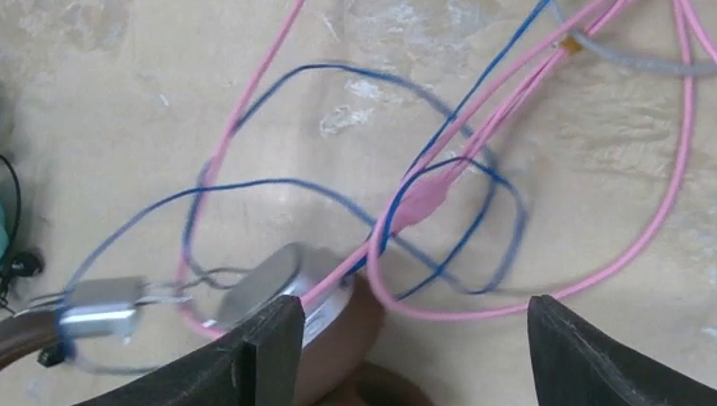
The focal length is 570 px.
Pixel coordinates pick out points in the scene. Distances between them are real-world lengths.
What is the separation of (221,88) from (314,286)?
0.158 meters

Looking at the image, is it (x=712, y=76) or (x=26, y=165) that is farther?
(x=26, y=165)

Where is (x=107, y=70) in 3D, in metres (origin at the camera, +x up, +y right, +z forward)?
(0.082, -0.155, 0.381)

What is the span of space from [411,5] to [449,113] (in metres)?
0.062

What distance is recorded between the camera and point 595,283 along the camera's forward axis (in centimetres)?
27.2

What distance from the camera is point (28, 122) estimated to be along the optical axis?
1.319ft

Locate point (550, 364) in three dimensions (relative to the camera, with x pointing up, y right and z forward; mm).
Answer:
(-36, 42, 119)

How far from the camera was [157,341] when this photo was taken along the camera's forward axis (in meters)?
0.361

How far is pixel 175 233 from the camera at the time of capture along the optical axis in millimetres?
359

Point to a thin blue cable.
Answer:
[458, 160]

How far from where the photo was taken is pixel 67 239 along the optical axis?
0.388m

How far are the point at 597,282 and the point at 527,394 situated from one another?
0.069 meters

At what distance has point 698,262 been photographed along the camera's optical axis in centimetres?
25.6

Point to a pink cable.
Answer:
(674, 193)

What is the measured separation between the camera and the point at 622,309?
26.7 centimetres

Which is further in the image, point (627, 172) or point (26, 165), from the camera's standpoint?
point (26, 165)

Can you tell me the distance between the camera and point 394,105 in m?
0.313

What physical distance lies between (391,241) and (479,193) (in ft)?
0.179

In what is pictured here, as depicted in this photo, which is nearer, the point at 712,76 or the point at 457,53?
the point at 712,76
